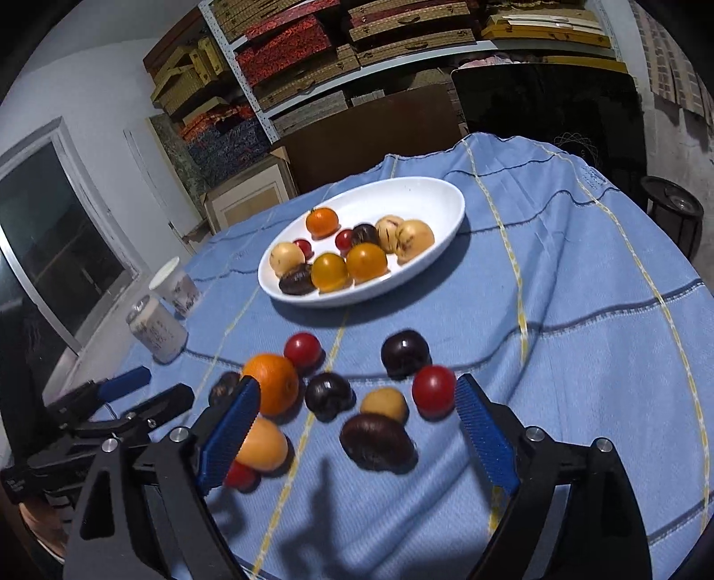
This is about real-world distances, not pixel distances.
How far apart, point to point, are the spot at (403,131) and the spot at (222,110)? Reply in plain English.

Best guess: 119.0 cm.

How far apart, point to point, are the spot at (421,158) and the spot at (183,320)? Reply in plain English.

Best guess: 54.5 cm.

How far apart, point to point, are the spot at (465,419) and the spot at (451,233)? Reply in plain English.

Best guess: 16.7 cm.

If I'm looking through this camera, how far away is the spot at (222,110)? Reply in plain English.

Roughly 126.8 cm from the viewpoint.

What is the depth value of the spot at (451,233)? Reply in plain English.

Approximately 22.4 cm.

